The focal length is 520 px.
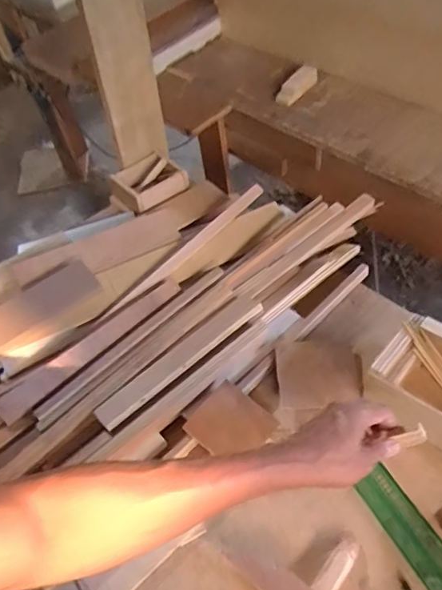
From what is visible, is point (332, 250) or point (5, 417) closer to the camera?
point (5, 417)

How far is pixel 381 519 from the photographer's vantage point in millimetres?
545

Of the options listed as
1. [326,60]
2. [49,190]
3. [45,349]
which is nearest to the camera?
[45,349]

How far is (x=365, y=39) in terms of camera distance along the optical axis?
114.8 centimetres

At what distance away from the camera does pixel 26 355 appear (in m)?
0.712

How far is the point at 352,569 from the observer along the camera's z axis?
522mm

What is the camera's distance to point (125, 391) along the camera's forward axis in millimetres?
652

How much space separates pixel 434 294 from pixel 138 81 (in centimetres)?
118.4

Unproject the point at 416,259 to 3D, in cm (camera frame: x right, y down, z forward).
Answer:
(60.7, -10.7, 162.9)

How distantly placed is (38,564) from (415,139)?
0.865 meters

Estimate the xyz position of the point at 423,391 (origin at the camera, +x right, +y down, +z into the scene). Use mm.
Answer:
(252, 121, 641)

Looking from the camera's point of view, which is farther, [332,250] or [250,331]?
[332,250]

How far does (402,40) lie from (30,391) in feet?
3.401

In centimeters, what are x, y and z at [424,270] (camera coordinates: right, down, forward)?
(63.1, -7.5, 161.9)

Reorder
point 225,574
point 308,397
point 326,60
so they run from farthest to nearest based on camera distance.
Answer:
point 326,60 → point 308,397 → point 225,574

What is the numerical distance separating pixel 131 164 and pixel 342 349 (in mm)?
471

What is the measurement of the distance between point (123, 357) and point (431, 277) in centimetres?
122.0

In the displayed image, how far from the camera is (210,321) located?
0.701 m

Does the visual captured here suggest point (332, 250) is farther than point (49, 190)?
No

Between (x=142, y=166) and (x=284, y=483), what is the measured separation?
59.0 centimetres

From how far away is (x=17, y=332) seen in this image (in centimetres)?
71.3

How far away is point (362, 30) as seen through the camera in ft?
3.720

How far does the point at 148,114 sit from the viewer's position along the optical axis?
860mm
